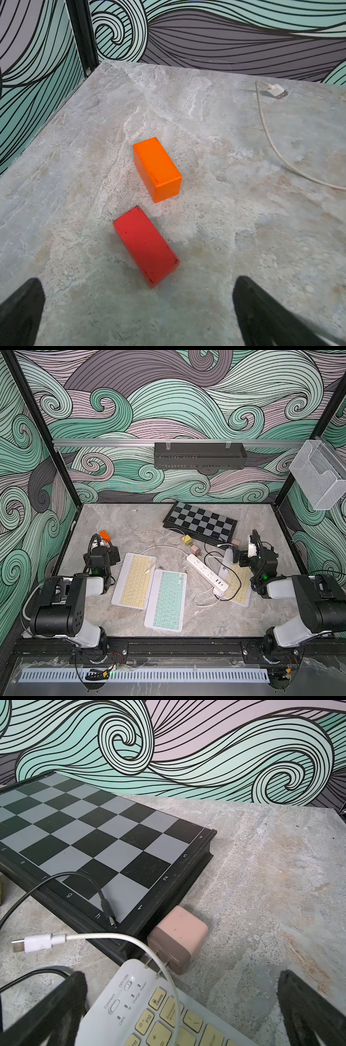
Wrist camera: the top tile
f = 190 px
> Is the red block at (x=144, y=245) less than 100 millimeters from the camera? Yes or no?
No.
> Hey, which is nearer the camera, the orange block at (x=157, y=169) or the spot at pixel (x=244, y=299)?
The spot at pixel (x=244, y=299).
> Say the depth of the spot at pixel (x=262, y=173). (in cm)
Roughly 24.4 centimeters.
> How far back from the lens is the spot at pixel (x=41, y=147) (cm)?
Roughly 23.6 centimeters.
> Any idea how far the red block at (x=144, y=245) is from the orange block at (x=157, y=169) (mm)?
Roughly 68 millimeters.
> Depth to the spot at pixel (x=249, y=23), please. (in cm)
Roughly 35.8 centimeters.
